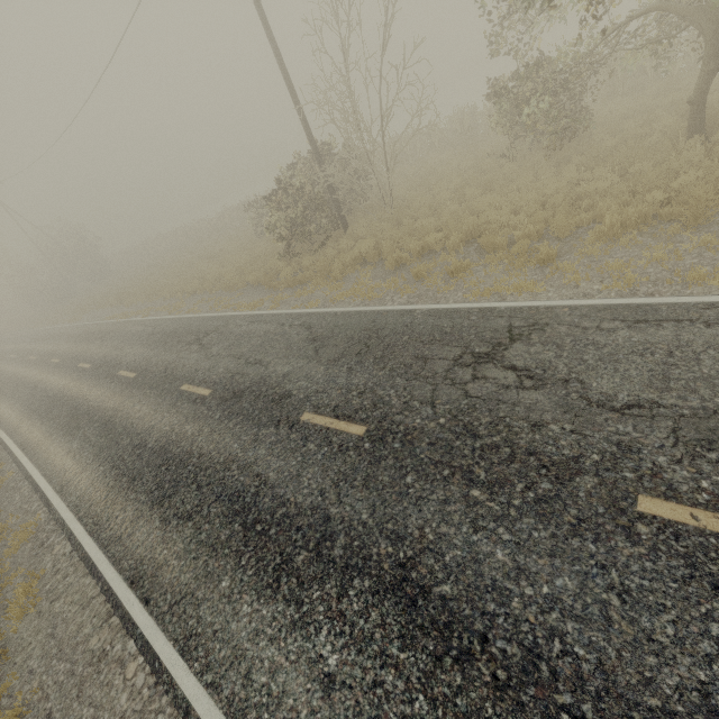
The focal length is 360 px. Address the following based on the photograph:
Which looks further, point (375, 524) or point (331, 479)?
point (331, 479)

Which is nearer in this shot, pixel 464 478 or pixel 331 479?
pixel 464 478

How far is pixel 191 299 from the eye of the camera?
719 inches

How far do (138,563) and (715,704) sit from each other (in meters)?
6.84

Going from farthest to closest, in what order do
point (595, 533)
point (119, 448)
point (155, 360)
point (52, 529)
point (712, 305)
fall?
1. point (155, 360)
2. point (119, 448)
3. point (52, 529)
4. point (712, 305)
5. point (595, 533)

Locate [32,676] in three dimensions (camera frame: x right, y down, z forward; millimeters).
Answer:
(-4683, 4538, 5141)

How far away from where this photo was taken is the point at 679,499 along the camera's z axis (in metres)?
3.42

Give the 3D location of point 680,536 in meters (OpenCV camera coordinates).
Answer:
(2.86, 1.58, 3.21)

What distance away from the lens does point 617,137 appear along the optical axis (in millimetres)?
10664

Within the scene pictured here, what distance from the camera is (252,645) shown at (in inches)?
160

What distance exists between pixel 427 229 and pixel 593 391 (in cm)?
809

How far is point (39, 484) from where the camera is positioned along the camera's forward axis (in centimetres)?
919

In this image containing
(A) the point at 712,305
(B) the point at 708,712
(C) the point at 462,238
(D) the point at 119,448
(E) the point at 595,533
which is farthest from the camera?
(C) the point at 462,238

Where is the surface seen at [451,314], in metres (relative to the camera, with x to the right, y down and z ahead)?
(1.92, -0.95, 7.54)

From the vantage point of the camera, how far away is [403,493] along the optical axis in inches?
183

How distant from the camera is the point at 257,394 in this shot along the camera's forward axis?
7969mm

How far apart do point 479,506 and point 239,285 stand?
574 inches

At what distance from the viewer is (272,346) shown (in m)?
9.63

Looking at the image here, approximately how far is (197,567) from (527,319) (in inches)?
260

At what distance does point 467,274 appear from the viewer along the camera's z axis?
8883 mm
